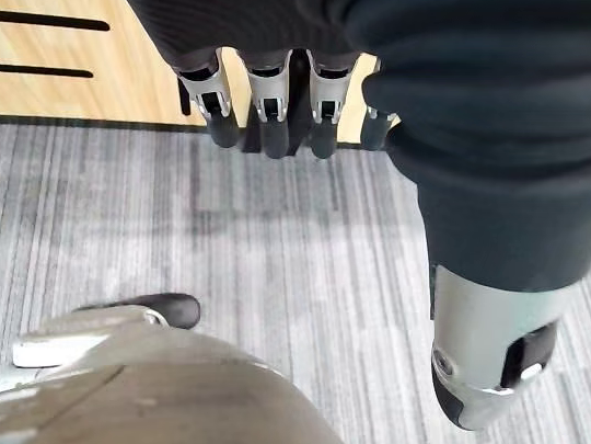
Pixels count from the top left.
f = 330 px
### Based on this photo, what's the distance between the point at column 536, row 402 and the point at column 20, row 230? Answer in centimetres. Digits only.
97.3

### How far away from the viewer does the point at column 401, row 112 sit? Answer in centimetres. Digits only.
6.8

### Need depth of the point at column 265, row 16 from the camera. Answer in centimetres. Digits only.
7.8

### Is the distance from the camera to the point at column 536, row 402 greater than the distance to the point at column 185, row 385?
yes

